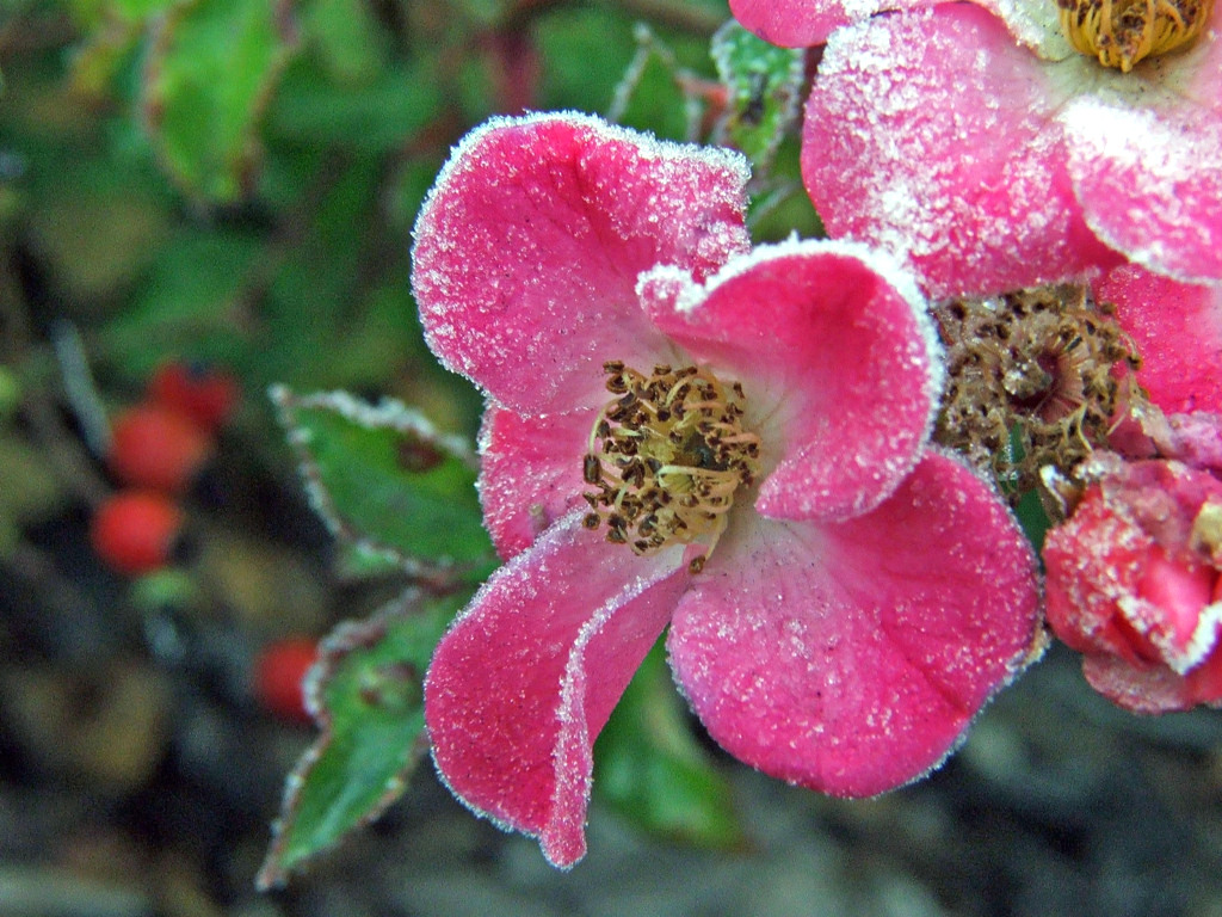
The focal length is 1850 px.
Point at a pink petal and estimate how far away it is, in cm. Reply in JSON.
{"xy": [859, 633], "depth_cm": 12.1}
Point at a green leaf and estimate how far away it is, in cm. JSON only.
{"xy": [359, 728], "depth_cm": 15.3}
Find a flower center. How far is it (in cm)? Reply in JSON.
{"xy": [667, 459], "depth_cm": 13.3}
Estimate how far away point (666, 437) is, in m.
0.133
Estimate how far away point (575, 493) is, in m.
0.137
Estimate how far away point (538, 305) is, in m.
0.128
